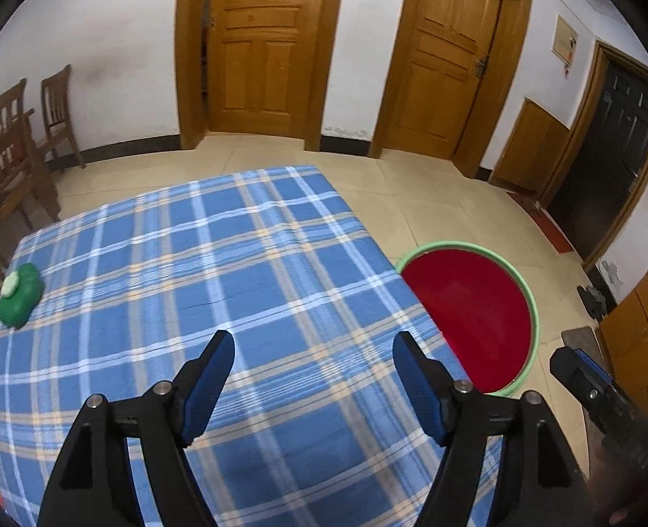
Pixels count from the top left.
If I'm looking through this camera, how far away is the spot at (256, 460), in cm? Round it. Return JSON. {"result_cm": 14}
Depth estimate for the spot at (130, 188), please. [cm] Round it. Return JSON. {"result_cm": 123}
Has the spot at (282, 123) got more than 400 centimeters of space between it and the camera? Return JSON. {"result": false}
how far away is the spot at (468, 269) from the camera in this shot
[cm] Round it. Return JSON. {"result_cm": 39}
